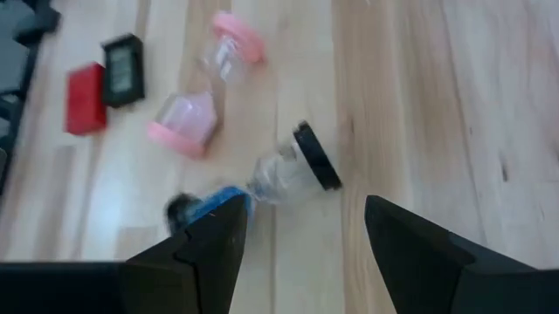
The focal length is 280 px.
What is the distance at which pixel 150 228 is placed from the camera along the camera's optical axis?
218 millimetres

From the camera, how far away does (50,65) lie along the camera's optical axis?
30.1 cm

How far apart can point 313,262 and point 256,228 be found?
0.044 metres

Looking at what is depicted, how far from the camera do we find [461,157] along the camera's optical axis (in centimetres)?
16.9

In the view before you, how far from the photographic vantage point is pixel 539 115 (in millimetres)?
163

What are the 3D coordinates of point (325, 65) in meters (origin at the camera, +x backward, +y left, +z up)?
(-0.210, -0.034, 0.068)

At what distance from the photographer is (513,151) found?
162 millimetres

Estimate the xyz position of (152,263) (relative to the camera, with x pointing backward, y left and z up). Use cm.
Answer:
(-5.6, 2.6, -2.1)

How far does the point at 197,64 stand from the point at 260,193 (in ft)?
0.452

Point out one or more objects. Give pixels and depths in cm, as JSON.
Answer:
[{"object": "bare desk", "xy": [410, 104], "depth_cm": 18.6}, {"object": "black cap", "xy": [317, 156], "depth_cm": 15.0}, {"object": "red block", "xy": [86, 111], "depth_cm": 24.7}]

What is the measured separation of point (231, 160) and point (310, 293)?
10.6cm

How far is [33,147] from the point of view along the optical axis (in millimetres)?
277

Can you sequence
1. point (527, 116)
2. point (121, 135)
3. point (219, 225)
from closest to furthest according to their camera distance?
point (219, 225) < point (527, 116) < point (121, 135)

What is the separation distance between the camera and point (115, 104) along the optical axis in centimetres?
25.1

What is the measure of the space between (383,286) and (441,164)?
0.266ft

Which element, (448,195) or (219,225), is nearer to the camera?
(219,225)

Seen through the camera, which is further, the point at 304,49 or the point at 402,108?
the point at 304,49

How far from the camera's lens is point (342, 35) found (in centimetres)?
21.2
